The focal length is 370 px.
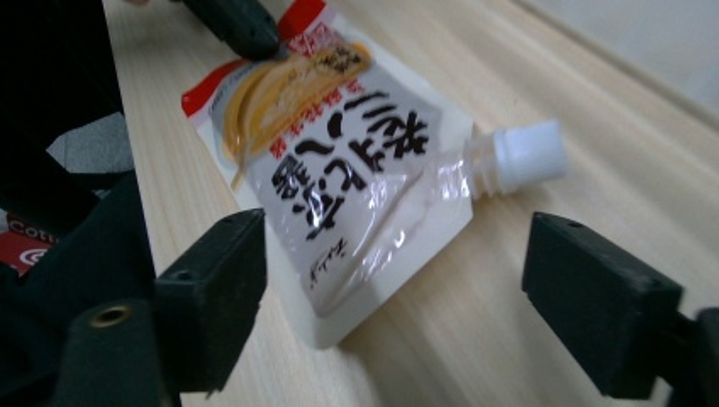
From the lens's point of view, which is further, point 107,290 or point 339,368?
point 107,290

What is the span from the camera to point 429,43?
168 millimetres

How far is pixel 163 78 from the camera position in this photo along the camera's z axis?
222mm

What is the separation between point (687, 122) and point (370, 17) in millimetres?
141

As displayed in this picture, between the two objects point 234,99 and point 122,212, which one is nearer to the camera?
point 234,99

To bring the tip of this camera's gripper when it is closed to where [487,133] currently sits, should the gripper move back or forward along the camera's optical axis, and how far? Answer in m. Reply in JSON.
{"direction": "forward", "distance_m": 0.026}

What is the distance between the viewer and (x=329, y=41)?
0.590 feet

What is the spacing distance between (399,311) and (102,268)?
206 mm

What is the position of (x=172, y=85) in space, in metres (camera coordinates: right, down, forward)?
(-0.110, -0.069, 0.216)

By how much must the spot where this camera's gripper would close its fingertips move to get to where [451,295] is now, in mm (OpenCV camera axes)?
(21, 23, 5)

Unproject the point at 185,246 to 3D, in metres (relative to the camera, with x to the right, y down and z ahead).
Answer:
(-0.075, 0.019, 0.158)

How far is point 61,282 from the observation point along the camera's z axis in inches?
9.20

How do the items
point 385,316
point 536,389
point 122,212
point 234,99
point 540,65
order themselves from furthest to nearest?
point 122,212 → point 234,99 → point 540,65 → point 385,316 → point 536,389

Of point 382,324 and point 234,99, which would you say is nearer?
point 382,324

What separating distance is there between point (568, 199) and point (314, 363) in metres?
0.099

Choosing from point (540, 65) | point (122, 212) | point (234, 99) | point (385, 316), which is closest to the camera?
point (385, 316)

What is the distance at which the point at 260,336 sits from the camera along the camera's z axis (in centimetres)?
13.0

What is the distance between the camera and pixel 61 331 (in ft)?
0.709

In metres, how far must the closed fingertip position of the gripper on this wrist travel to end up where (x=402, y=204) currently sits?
0.016

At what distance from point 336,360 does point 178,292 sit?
0.071m

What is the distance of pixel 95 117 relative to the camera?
3.564ft

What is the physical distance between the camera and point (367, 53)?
0.568 feet

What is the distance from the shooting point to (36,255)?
0.917 meters

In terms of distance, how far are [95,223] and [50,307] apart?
59 millimetres

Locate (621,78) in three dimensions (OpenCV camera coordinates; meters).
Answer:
(0.094, -0.045, 0.131)

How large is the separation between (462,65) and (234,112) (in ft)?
0.334

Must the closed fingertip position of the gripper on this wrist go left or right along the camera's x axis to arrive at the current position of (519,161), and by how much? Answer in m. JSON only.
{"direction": "right", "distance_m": 0.042}
